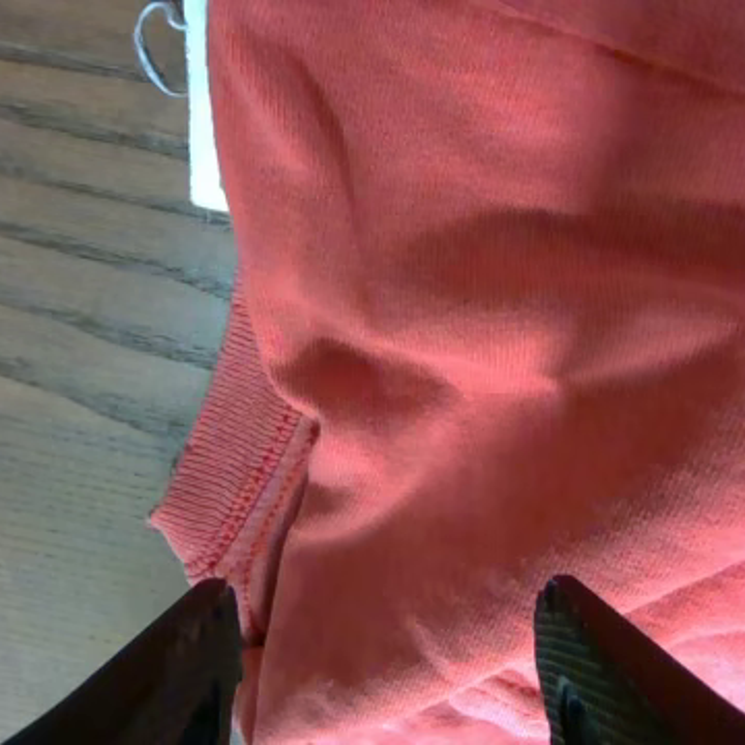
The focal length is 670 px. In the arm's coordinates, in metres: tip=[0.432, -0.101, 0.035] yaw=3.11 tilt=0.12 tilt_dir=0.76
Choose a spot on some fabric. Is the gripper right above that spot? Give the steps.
Fabric: at (634, 352)
Going straight down, the gripper lands at: (397, 471)
Error right in the picture ≈ 0.035 m
Error up in the picture ≈ 0.029 m
Picture right, in the arm's axes = (cos(yaw), sin(yaw)) = (cos(3.11), sin(3.11)) = (-1.000, 0.032)
Picture up, in the arm's axes = (-sin(yaw), cos(yaw)) = (-0.032, -1.000)
Move = error right · picture right + error up · picture up = 0.035 · (-1.000, 0.032) + 0.029 · (-0.032, -1.000) = (-0.036, -0.028) m
Target = tip + move = (0.432, -0.101) + (-0.036, -0.028) = (0.396, -0.129) m
Distance to move = √((-0.036)² + (-0.028)²) = 0.046 m
Lined up (within 0.02 m)? 0.046 ≥ 0.02, so no
